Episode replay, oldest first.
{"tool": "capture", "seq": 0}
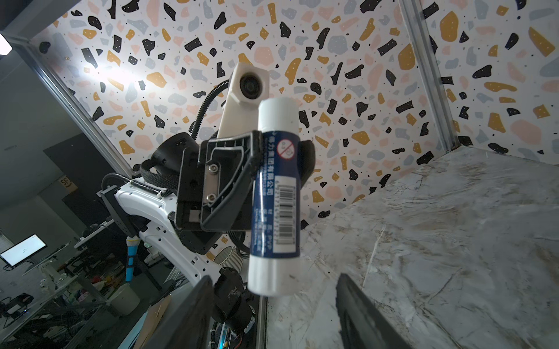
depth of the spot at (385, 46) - 60.2 centimeters
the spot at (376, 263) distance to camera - 44.9 centimeters
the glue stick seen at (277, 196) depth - 8.9 centimeters
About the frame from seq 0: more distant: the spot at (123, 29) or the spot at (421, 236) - The spot at (123, 29)
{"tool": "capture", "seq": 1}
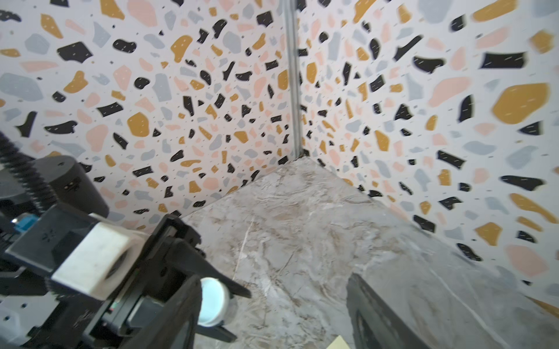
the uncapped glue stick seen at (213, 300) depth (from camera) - 12.3 centimeters
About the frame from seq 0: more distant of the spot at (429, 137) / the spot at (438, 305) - The spot at (429, 137)
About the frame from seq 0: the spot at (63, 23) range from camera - 60.4 centimeters
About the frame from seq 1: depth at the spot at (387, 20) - 43.7 centimeters
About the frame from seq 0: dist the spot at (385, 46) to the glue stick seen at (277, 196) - 71.9 centimeters
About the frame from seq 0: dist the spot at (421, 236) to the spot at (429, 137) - 39.5 centimeters
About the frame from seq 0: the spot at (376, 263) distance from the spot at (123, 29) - 94.6 centimeters
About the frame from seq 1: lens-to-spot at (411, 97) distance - 45.5 centimeters
